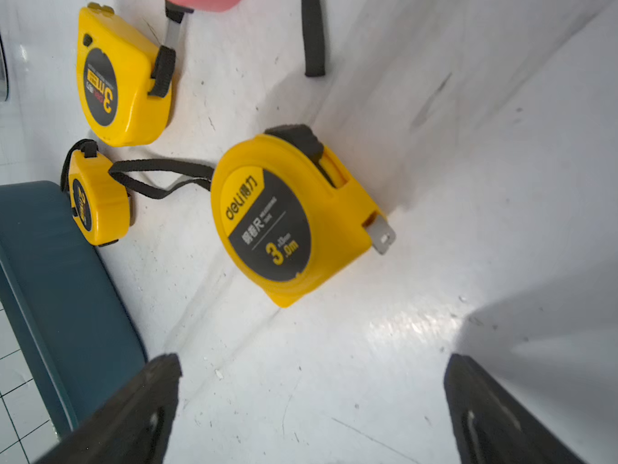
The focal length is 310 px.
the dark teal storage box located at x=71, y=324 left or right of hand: left
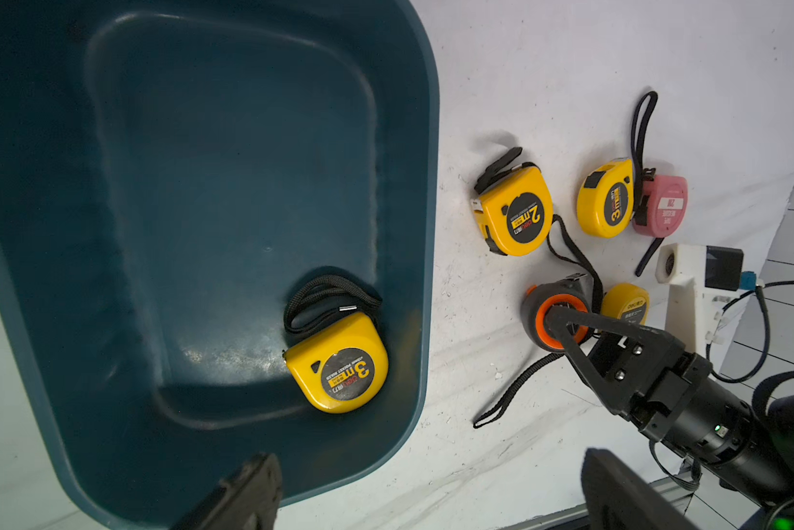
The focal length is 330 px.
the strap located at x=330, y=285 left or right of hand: left
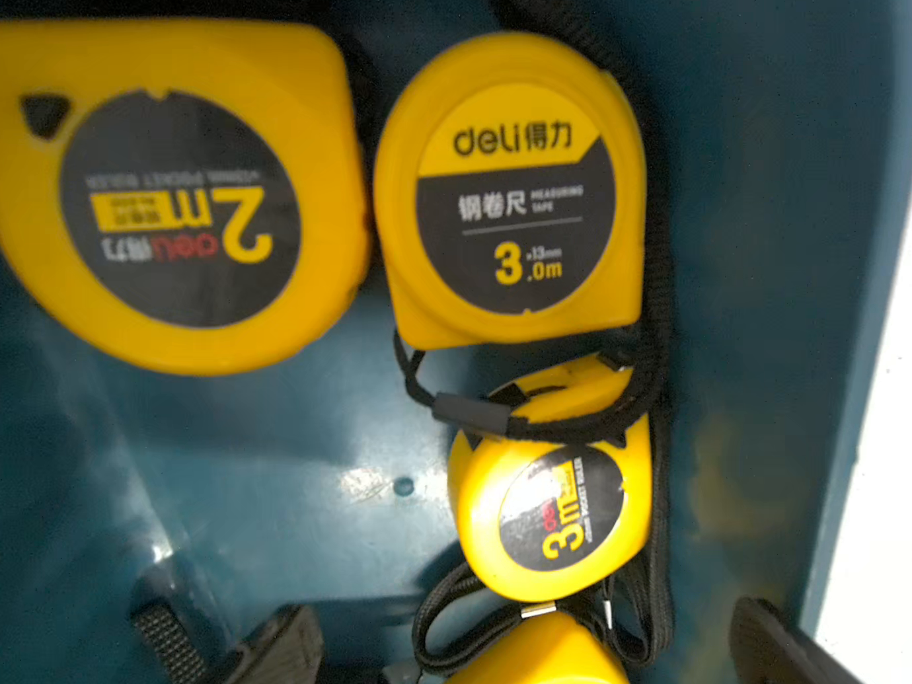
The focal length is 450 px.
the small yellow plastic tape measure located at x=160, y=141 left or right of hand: left
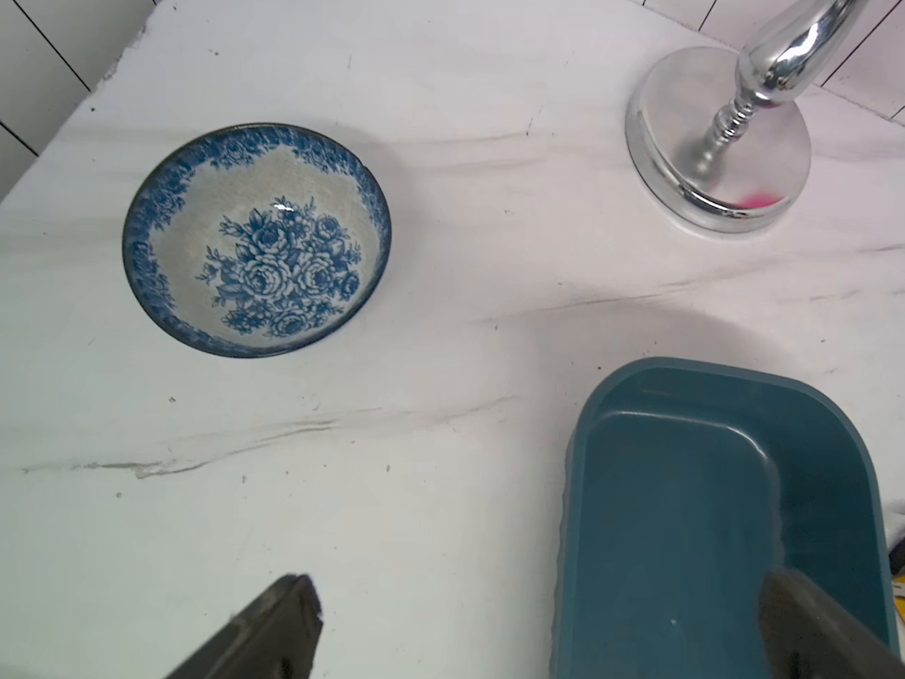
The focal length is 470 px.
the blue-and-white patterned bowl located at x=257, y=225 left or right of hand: left
